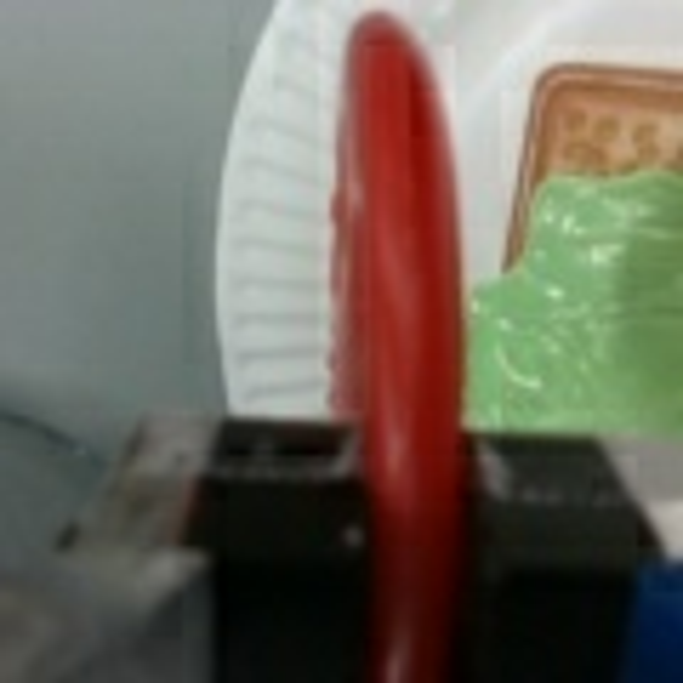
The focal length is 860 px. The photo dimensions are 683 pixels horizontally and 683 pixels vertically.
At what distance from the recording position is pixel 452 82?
0.178 meters

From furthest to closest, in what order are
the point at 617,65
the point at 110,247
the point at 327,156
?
1. the point at 110,247
2. the point at 327,156
3. the point at 617,65

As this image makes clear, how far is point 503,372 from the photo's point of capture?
0.545 feet

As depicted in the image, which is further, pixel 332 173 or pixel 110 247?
pixel 110 247

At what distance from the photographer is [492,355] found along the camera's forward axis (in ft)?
0.546

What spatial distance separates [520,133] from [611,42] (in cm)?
2.3

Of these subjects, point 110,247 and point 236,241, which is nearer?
point 236,241

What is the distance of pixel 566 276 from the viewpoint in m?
0.155

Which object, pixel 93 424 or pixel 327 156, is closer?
pixel 327 156

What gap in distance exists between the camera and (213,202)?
0.727 feet

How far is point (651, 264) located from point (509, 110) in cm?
5.1

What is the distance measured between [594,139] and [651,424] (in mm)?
51

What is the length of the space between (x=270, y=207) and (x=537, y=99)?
6.7cm

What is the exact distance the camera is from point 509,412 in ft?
0.550

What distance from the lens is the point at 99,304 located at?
0.828 feet

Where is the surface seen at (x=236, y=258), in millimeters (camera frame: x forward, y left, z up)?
(200, 31, 25)

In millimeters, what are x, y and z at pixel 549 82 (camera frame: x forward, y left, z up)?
(154, -32, 51)

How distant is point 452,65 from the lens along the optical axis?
176 millimetres

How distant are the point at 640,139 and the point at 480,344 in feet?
0.151

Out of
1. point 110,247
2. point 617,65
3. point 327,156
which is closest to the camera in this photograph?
point 617,65

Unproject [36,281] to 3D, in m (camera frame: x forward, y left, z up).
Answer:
(0.262, 0.100, 0.026)

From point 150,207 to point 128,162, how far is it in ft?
0.044

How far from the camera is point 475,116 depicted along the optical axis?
0.588ft
